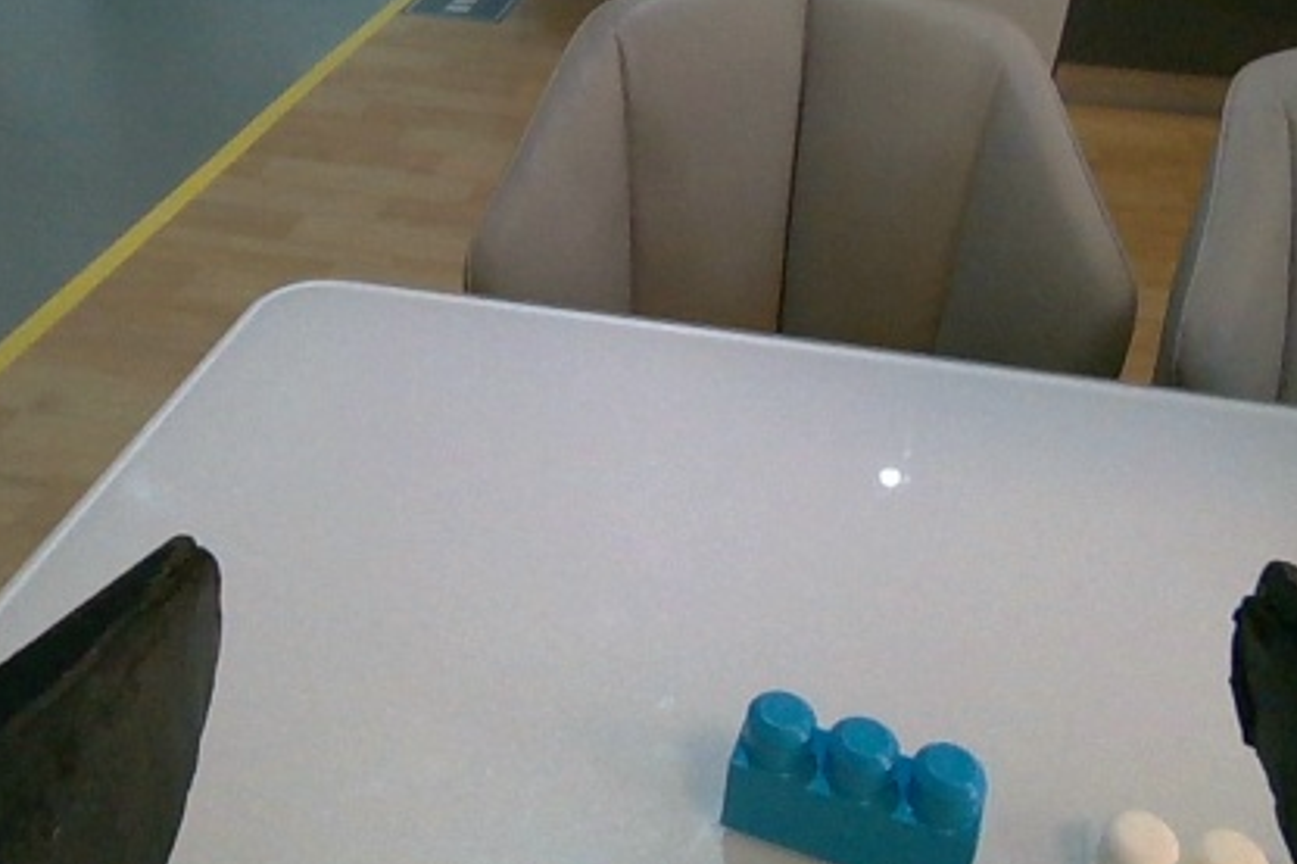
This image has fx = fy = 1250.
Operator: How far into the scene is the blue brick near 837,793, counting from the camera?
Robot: 45.4 centimetres.
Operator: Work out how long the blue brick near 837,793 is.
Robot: 9.1 centimetres.
